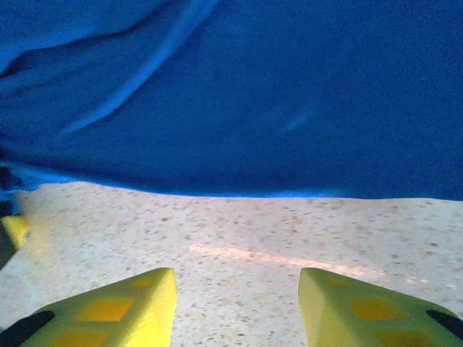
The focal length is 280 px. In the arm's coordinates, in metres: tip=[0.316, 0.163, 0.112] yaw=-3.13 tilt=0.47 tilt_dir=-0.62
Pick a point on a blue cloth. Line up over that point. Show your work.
Blue cloth: at (211, 97)
Where the gripper would land: (295, 201)
Gap right in the picture ≈ -0.056 m
Gap up in the picture ≈ 0.068 m
Picture right, in the arm's axes = (cos(yaw), sin(yaw)) = (cos(-3.13), sin(-3.13)) = (-1.000, -0.012)
Picture up, in the arm's axes = (-sin(yaw), cos(yaw)) = (0.012, -1.000)
Move = gap right × picture right + gap up × picture up = -0.056 × (-1.000, -0.012) + 0.068 × (0.012, -1.000) = (0.057, -0.067) m
Goal = tip + move = (0.316, 0.163) + (0.057, -0.067) = (0.373, 0.096) m
Length of the move = √(0.057² + (-0.067)²) = 0.088 m
Lined up already (within 0.02 m)? 0.088 ≥ 0.02, so no
